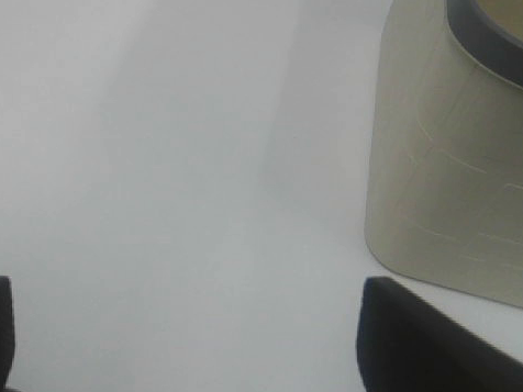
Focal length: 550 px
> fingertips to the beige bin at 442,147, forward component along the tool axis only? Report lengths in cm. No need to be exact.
19 cm
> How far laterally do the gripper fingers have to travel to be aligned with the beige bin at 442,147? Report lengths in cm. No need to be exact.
15 cm to the right
